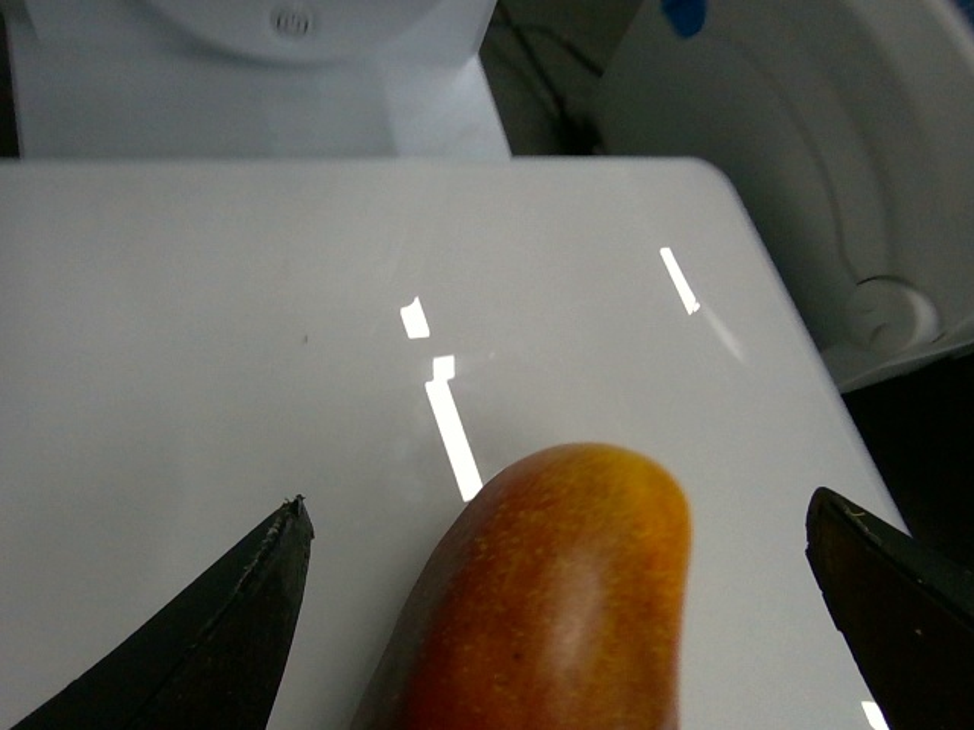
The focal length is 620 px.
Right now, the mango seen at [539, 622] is 29 millimeters from the gripper tips.
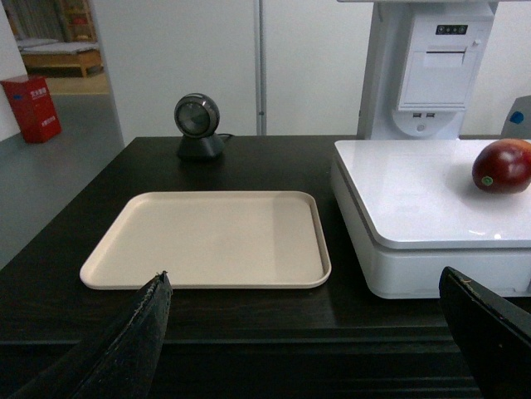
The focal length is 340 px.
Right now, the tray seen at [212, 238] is 386 millimeters from the gripper tips.
